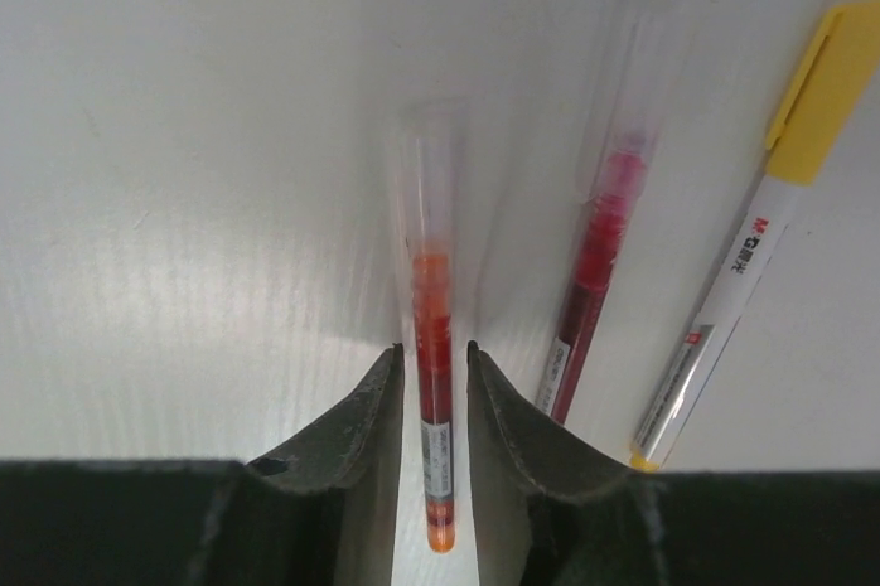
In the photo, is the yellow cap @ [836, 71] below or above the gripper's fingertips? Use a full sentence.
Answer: The yellow cap @ [836, 71] appears above the gripper's fingertips in the photo.
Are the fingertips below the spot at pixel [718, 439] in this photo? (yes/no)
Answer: No.
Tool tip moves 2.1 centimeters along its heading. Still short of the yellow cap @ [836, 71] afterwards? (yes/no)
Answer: Yes.
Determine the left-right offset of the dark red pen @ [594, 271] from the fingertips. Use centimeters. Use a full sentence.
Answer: To be in line with the dark red pen @ [594, 271], the fingertips should slide 4.2 centimeters to the right.
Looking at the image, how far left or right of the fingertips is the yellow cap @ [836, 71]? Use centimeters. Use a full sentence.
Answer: The side offset from the fingertips to the yellow cap @ [836, 71] works out to 9.4 centimeters to the right.
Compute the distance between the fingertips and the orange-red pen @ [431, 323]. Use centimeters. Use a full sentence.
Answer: Measured from the fingertips, the orange-red pen @ [431, 323] is 1.0 centimeters away.
